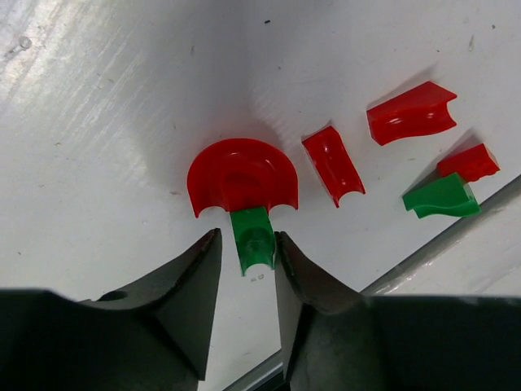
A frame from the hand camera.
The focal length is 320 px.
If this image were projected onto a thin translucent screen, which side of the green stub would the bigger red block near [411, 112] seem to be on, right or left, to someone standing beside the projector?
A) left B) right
B)
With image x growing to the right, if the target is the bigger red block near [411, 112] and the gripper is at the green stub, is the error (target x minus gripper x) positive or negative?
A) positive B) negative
A)
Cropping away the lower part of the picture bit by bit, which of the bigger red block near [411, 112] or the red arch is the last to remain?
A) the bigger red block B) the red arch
A)
